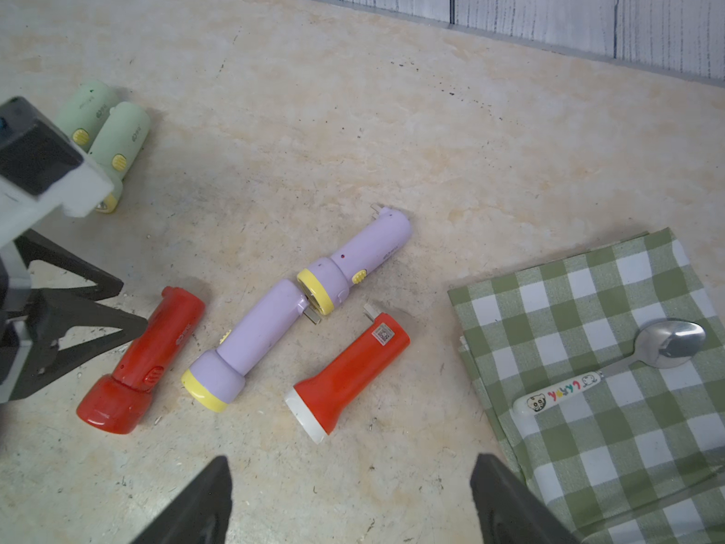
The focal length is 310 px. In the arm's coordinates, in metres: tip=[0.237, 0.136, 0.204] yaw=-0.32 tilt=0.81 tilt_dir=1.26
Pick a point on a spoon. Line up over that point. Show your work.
Spoon: pixel (667, 341)
Where the gripper would land: (360, 426)
Error right in the image ≈ 0.258 m
Error up in the image ≈ 0.065 m
Image right, in the arm's axes = (cos(yaw), sin(yaw)) = (cos(-0.32), sin(-0.32)) = (0.949, -0.315)
Image up, in the arm's axes = (-sin(yaw), cos(yaw)) = (0.315, 0.949)
Move = error right · image right + error up · image up = 0.258 · (0.949, -0.315) + 0.065 · (0.315, 0.949) = (0.265, -0.020) m
Target = tip + move = (0.237, 0.136) + (0.265, -0.020) = (0.502, 0.116) m
Distance to move = √(0.265² + (-0.020)²) = 0.266 m
Already lined up (within 0.02 m)? 0.266 ≥ 0.02, so no
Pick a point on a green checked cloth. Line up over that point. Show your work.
Green checked cloth: pixel (639, 439)
Where the gripper would land: (360, 426)
Error right in the image ≈ 0.231 m
Error up in the image ≈ -0.007 m
Image right, in the arm's axes = (cos(yaw), sin(yaw)) = (cos(-0.32), sin(-0.32)) = (0.949, -0.315)
Image up, in the arm's axes = (-sin(yaw), cos(yaw)) = (0.315, 0.949)
Move = error right · image right + error up · image up = 0.231 · (0.949, -0.315) + (-0.007) · (0.315, 0.949) = (0.217, -0.079) m
Target = tip + move = (0.237, 0.136) + (0.217, -0.079) = (0.454, 0.057) m
Distance to move = √(0.217² + (-0.079)²) = 0.231 m
Already lined up (within 0.02 m)? 0.231 ≥ 0.02, so no
